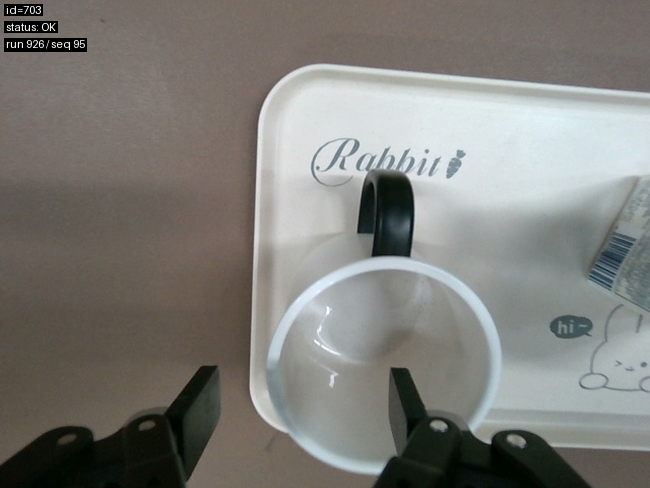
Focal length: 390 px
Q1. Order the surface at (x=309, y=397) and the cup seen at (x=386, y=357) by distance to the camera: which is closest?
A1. The closer one is the surface at (x=309, y=397).

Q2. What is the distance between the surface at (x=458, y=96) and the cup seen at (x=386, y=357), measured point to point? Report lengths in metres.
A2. Close to 0.160 metres.

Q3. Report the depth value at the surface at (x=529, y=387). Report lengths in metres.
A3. 0.260 metres or so.

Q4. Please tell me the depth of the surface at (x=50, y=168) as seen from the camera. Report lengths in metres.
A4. Somewhere near 0.223 metres.

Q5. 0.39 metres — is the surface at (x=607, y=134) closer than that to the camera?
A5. yep

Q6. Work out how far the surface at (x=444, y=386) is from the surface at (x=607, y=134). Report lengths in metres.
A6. approx 0.172 metres

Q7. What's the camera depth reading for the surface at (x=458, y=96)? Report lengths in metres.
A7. I'd say 0.217 metres.

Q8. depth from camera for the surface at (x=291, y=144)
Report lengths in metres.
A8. Approximately 0.220 metres.

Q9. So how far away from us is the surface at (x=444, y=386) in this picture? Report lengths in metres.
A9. The depth is 0.191 metres.

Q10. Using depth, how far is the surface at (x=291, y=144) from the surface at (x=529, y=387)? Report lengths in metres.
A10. About 0.220 metres.

